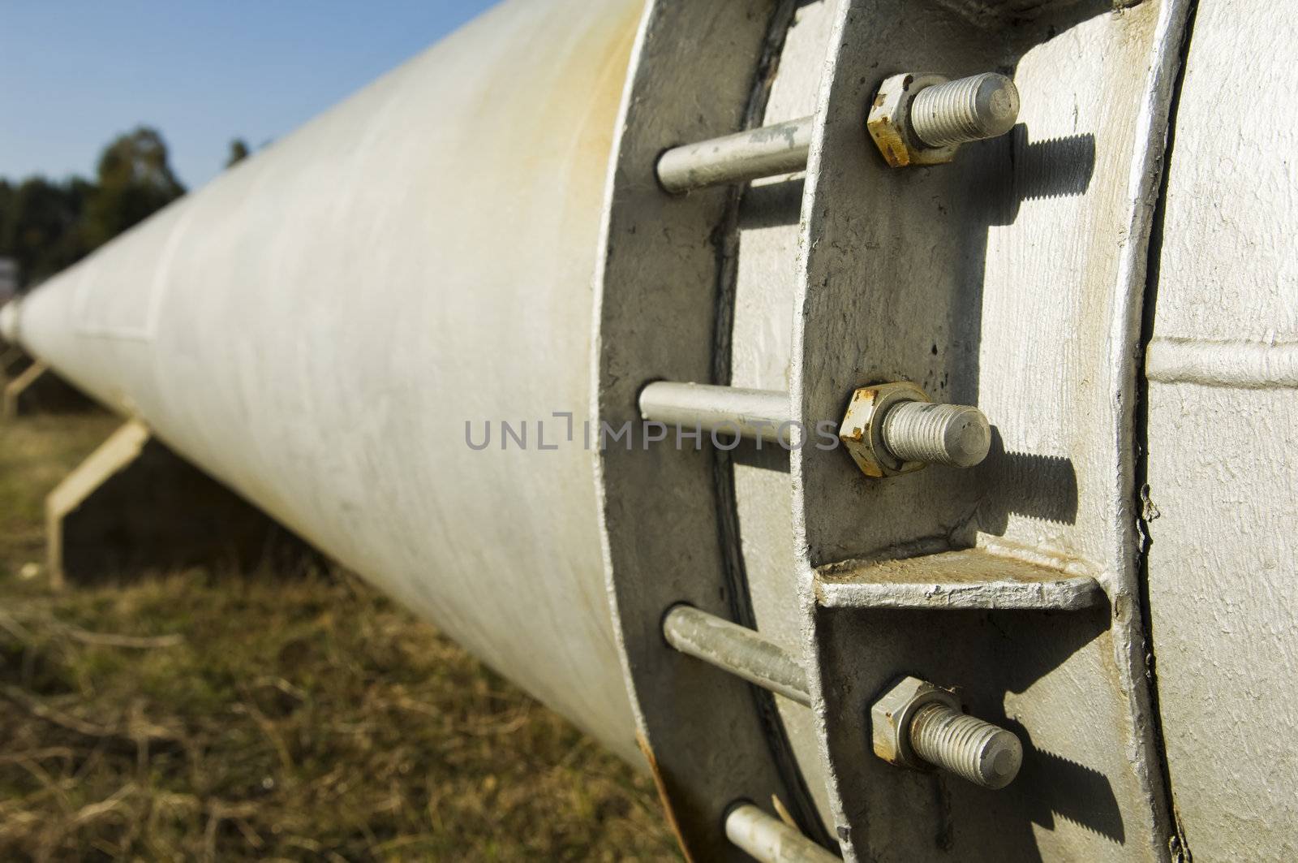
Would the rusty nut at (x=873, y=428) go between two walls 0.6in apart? No.
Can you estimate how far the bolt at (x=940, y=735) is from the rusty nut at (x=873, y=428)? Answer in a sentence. As the crow flies, the rusty nut at (x=873, y=428) to the bolt at (x=940, y=735) is 4.3in.
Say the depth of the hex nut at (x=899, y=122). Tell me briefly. The hex nut at (x=899, y=122) is at a depth of 18.8in.
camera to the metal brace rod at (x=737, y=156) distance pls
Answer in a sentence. The distance from the camera to the metal brace rod at (x=737, y=156) is 21.7in.
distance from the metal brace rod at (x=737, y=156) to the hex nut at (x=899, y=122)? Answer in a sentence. A straight line from the metal brace rod at (x=737, y=156) to the hex nut at (x=899, y=122) would be 3.5in long.
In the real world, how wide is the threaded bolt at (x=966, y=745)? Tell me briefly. The true width of the threaded bolt at (x=966, y=745) is 0.8in.
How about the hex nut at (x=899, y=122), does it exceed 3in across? No.
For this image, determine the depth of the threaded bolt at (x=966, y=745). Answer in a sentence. The range from the camera to the threaded bolt at (x=966, y=745) is 18.7in.
